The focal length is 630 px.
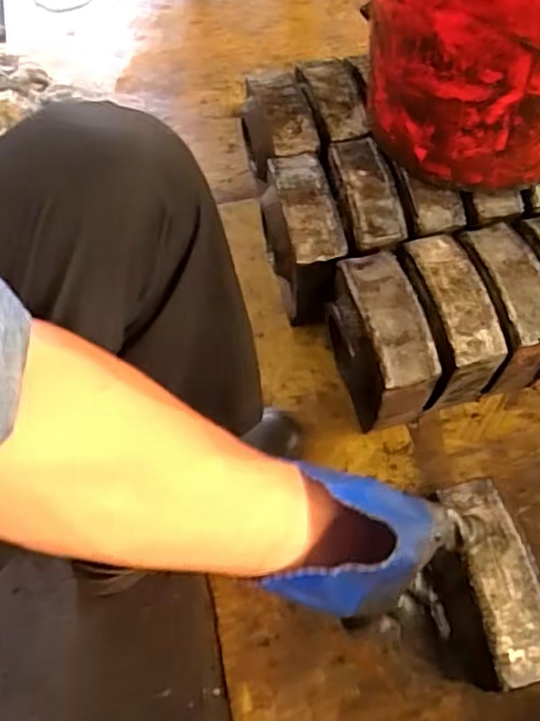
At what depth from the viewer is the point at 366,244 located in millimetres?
700

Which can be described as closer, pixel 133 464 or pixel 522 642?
pixel 133 464

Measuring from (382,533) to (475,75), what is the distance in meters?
0.413

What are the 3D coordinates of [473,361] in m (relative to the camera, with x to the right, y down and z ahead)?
(0.211, 0.000, 0.636)

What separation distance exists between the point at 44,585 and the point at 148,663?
0.141 meters

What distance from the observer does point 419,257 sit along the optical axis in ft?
2.203

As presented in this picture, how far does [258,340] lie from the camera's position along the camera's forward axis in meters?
0.855

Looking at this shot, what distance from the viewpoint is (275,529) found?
1.256 ft

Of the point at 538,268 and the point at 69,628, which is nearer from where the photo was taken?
the point at 538,268

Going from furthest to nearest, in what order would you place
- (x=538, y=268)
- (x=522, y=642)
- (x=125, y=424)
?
1. (x=538, y=268)
2. (x=522, y=642)
3. (x=125, y=424)

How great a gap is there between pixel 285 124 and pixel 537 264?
1.156 feet

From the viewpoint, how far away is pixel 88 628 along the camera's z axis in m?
0.727

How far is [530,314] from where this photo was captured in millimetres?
646

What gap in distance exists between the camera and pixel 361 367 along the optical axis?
0.684m

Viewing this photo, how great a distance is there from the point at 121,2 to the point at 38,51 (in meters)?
0.187

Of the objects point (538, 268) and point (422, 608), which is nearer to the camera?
point (422, 608)

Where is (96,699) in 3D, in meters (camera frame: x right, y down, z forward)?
(-0.166, 0.327, 0.703)

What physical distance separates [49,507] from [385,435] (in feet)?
1.705

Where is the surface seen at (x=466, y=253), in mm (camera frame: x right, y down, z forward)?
(223, -121, 677)

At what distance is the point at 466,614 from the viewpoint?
1.791 feet

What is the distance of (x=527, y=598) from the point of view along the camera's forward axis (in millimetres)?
531

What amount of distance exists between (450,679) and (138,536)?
48.0 centimetres

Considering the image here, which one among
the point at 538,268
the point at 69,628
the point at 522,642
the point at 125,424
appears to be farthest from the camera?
the point at 69,628
